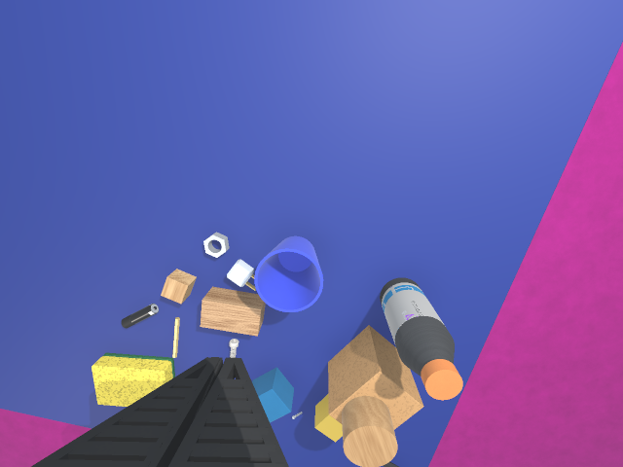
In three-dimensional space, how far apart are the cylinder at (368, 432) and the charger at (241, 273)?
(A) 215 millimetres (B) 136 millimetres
A
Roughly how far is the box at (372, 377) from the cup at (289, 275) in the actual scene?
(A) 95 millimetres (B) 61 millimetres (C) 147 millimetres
C
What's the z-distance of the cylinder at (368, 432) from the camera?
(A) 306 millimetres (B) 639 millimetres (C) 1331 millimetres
A
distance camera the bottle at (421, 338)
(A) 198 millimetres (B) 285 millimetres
B
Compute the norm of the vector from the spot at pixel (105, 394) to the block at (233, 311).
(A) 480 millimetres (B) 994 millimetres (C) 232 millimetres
C
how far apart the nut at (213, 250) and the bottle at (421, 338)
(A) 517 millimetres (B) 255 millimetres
B
